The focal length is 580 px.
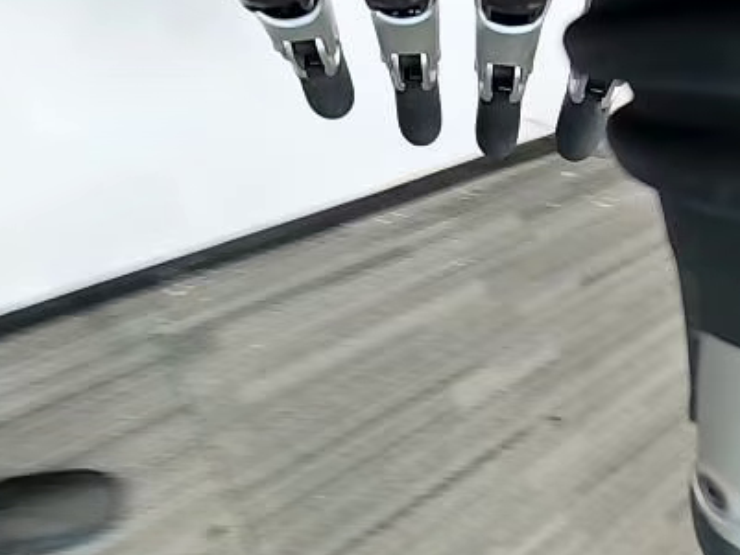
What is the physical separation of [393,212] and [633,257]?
14.55 inches

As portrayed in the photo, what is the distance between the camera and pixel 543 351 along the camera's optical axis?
0.719m

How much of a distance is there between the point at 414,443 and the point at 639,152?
61.7 cm

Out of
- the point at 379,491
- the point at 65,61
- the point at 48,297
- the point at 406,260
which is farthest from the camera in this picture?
the point at 406,260

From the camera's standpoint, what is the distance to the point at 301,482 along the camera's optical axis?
23.68 inches

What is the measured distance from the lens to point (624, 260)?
0.787 m

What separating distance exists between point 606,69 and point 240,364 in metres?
0.573

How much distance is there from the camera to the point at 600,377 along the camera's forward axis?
0.739m

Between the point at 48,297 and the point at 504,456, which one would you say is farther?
the point at 504,456

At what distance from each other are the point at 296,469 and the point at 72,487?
0.190 m

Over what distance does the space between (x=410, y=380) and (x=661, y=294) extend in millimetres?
415

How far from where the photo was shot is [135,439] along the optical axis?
56.6 centimetres

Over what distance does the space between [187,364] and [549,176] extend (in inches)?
20.05

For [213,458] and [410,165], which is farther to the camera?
[410,165]

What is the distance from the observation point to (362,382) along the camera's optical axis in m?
0.639

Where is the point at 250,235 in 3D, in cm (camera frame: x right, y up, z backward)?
(-12.4, 4.5, -63.9)

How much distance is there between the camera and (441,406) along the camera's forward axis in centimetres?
66.3

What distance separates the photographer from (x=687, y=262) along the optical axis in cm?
6.1

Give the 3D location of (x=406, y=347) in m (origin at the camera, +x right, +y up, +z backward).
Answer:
(0.043, -0.081, -0.664)

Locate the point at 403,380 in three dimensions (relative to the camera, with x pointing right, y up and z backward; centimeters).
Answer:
(3.9, -11.8, -65.4)

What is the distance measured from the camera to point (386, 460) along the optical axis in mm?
633

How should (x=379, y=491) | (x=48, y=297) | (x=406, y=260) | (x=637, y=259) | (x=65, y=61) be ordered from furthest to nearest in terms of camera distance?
(x=637, y=259) → (x=406, y=260) → (x=379, y=491) → (x=48, y=297) → (x=65, y=61)
